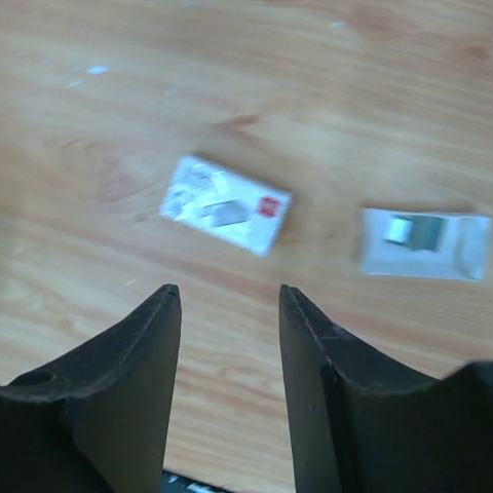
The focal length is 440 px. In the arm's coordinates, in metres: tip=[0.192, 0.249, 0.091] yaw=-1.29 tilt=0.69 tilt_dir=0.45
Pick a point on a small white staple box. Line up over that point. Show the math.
Small white staple box: pixel (229, 205)
Going straight down, the gripper lands at: (241, 248)
Error right in the picture ≈ -0.003 m
Error up in the picture ≈ 0.025 m
Picture right, in the arm's axes = (cos(yaw), sin(yaw)) = (cos(-1.29), sin(-1.29)) = (0.277, -0.961)
Picture up, in the arm's axes = (-sin(yaw), cos(yaw)) = (0.961, 0.277)
Move = error right · picture right + error up · picture up = -0.003 · (0.277, -0.961) + 0.025 · (0.961, 0.277) = (0.023, 0.010) m
Goal = tip + move = (0.192, 0.249) + (0.023, 0.010) = (0.215, 0.259) m
Distance to move = √(0.023² + 0.010²) = 0.025 m
Lined up already (within 0.02 m)? 0.025 ≥ 0.02, so no
